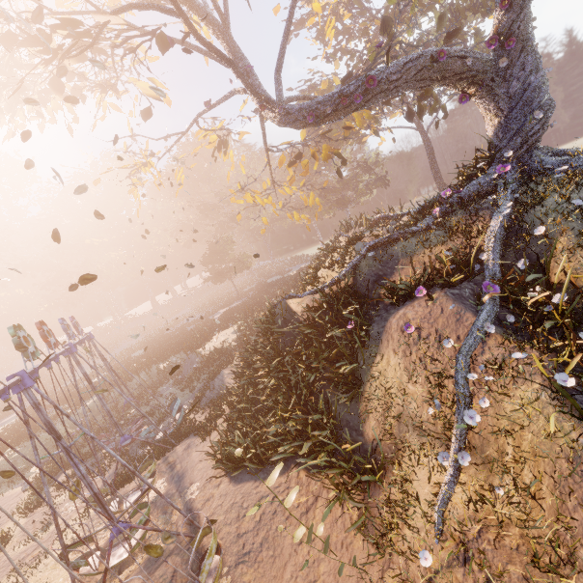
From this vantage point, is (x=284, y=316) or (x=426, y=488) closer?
(x=426, y=488)

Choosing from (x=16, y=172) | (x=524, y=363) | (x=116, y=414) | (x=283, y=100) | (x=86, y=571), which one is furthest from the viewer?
(x=16, y=172)

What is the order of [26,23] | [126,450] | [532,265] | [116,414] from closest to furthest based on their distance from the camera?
[532,265], [26,23], [126,450], [116,414]

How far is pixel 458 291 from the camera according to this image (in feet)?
26.2

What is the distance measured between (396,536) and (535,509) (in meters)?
2.27

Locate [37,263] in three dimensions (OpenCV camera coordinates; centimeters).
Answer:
(-4644, -518, 5703)

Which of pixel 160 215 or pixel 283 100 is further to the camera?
pixel 160 215

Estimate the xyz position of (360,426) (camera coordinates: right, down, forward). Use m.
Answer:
(1.88, 3.67, 8.40)

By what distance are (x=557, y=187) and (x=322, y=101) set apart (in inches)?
310

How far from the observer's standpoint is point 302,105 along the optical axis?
38.4 ft

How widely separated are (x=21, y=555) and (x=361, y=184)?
4953 centimetres

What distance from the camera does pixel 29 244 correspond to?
58.4 meters

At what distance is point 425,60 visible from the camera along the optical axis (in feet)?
33.2

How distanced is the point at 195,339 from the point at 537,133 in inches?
987

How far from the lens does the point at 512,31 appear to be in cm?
928

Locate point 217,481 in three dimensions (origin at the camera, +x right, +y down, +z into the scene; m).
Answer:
(-2.51, 6.46, 10.56)

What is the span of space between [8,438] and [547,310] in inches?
1354

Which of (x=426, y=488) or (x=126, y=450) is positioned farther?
(x=126, y=450)

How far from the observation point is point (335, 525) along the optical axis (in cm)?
729

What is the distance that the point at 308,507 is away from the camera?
8.19 m

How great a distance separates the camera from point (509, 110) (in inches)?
394

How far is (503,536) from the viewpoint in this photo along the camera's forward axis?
466 centimetres

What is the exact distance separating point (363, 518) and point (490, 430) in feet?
10.6
